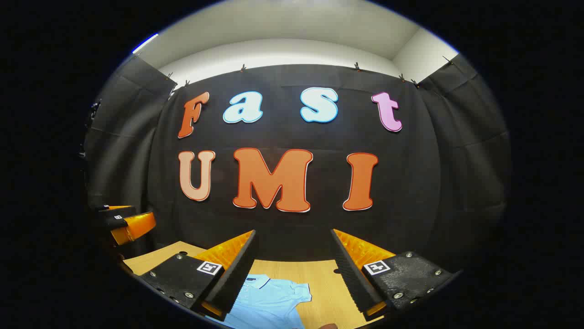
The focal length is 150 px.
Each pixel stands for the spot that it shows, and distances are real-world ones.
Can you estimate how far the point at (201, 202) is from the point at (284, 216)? About 17.0 inches
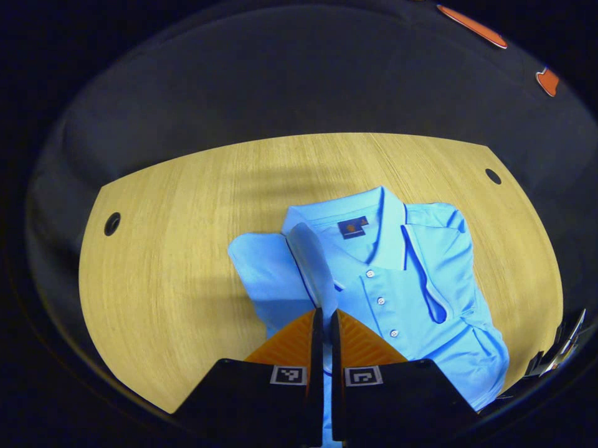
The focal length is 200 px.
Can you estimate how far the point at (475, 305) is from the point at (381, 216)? About 7.9 inches
